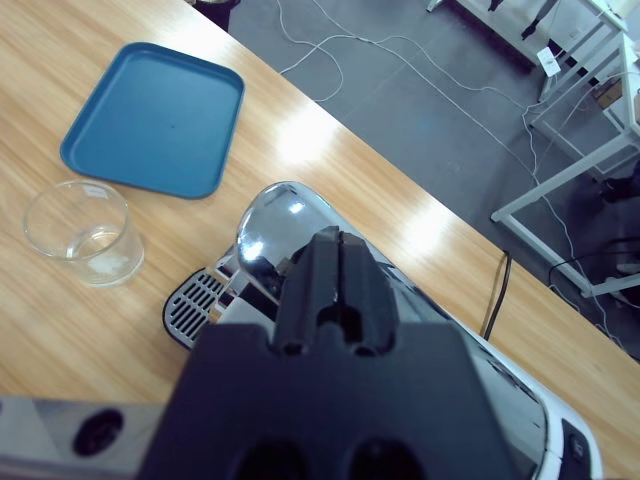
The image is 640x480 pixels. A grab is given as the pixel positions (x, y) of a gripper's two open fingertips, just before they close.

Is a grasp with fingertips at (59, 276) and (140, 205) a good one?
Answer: Yes

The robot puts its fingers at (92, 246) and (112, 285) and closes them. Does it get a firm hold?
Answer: Yes

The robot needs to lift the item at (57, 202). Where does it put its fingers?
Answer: [[24, 250], [130, 198]]

